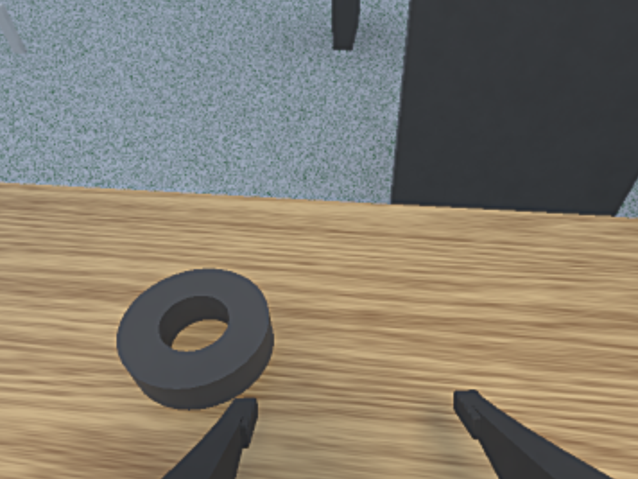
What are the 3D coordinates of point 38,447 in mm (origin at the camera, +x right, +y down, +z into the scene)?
(-117, 87, 178)

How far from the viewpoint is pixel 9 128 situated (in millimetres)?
2213

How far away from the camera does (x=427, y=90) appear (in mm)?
1155

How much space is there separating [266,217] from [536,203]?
4.072 feet

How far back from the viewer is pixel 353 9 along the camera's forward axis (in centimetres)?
264.3

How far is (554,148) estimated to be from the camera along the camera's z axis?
1.200 m

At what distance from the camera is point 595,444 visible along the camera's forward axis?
0.167 meters

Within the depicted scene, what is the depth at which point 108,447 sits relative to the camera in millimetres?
176

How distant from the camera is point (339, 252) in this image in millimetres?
258

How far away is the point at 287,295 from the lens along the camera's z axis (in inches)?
9.26

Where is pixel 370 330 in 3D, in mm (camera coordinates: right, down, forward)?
(26, 46, 215)

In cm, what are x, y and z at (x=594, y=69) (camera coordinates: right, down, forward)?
(63.7, -38.4, 106.6)

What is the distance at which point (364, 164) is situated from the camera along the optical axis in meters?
1.873
